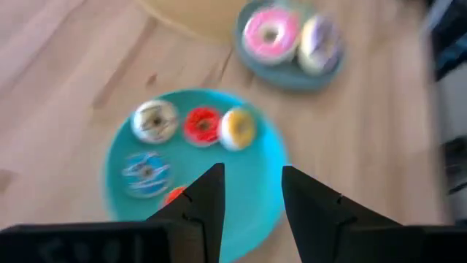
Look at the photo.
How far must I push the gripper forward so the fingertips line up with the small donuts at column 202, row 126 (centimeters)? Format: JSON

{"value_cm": 19.4}

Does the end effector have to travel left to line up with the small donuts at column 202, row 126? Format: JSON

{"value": true}

